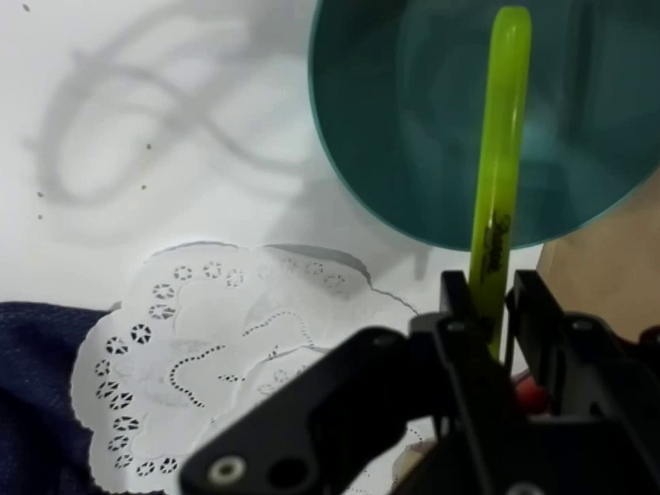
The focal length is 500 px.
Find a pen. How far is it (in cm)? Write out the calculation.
Position in the image: (500, 138)
Edge pixels: (477, 180), (517, 183)
Size in pixels = sqrt((517 - 477)^2 + (183 - 180)^2) = 40 px
Actual size: about 1.2 cm
Depth = focal length * actual size / size in pixels = 500 * 1.2 / 40 = 15.0 cm
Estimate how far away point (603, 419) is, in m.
0.094
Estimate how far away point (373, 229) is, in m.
0.315
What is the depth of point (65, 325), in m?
0.318
